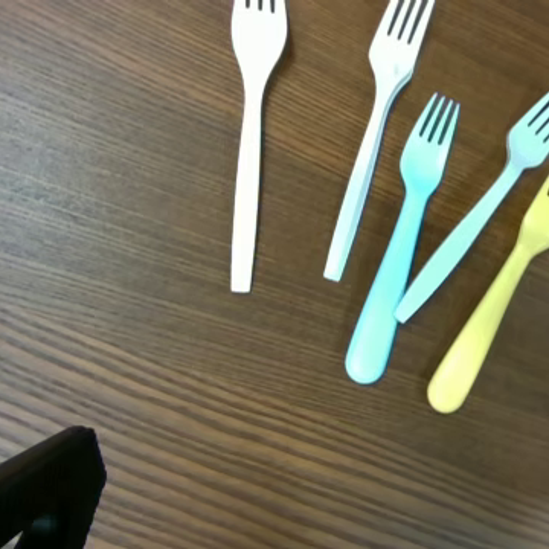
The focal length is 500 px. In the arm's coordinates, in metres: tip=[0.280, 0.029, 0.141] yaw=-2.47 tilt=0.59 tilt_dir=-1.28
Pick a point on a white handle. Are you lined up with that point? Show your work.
White handle: pixel (249, 160)
Going straight down, the gripper lands at: (259, 367)
Gap right in the image ≈ -0.008 m
Gap up in the image ≈ 0.103 m
Image right, in the arm's axes = (cos(yaw), sin(yaw)) = (cos(-2.47), sin(-2.47)) = (-0.783, -0.622)
Image up, in the arm's axes = (-sin(yaw), cos(yaw)) = (0.622, -0.783)
Move = gap right · image right + gap up · image up = -0.008 · (-0.783, -0.622) + 0.103 · (0.622, -0.783) = (0.070, -0.076) m
New position = tip + move = (0.280, 0.029) + (0.070, -0.076) = (0.350, -0.047) m
Length of the move = √(0.070² + (-0.076)²) = 0.103 m
Lined up (within 0.02 m)? 0.103 ≥ 0.02, so no
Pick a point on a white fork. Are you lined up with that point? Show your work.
White fork: pixel (258, 31)
Going straight down, the gripper lands at: (259, 367)
Gap right in the image ≈ -0.006 m
Gap up in the image ≈ 0.168 m
Image right, in the arm's axes = (cos(yaw), sin(yaw)) = (cos(-2.47), sin(-2.47)) = (-0.783, -0.622)
Image up, in the arm's axes = (-sin(yaw), cos(yaw)) = (0.622, -0.783)
Move = gap right · image right + gap up · image up = -0.006 · (-0.783, -0.622) + 0.168 · (0.622, -0.783) = (0.109, -0.128) m
New position = tip + move = (0.280, 0.029) + (0.109, -0.128) = (0.389, -0.099) m
Length of the move = √(0.109² + (-0.128)²) = 0.168 m
Lined up (within 0.02 m)? 0.168 ≥ 0.02, so no
